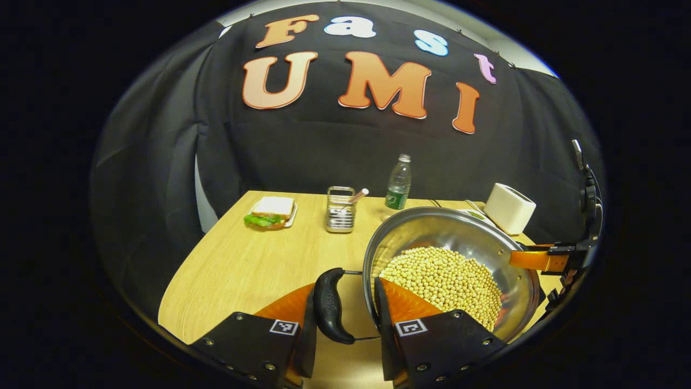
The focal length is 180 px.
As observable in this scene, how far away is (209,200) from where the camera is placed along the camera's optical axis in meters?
0.611

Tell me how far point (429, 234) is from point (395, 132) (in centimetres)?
54.6

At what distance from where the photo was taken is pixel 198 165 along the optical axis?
0.532 meters

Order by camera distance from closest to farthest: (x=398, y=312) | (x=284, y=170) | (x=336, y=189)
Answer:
(x=398, y=312), (x=336, y=189), (x=284, y=170)

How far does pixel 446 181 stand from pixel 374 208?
1.459 feet

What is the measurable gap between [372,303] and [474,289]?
0.198 meters

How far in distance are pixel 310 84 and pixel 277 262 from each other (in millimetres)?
691

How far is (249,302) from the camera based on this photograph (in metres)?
0.213

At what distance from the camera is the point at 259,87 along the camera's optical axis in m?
0.505

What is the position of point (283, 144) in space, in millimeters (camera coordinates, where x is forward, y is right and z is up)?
(659, -257, 252)

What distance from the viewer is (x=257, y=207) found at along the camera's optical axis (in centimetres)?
43.4

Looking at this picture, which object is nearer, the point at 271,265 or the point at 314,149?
the point at 271,265

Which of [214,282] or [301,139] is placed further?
[301,139]

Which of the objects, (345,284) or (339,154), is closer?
(345,284)

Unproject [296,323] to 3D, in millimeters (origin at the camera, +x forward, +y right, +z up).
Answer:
(69, -27, -80)

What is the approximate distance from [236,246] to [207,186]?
474mm

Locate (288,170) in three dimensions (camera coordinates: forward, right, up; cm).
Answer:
(72.0, -25.1, 13.3)

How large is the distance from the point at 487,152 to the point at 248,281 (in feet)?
3.716

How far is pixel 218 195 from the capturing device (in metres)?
0.660

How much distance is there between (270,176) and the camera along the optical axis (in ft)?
2.393

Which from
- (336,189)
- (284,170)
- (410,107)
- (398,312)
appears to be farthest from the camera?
(284,170)

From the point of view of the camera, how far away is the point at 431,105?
0.571 m

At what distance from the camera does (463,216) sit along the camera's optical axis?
25.0cm
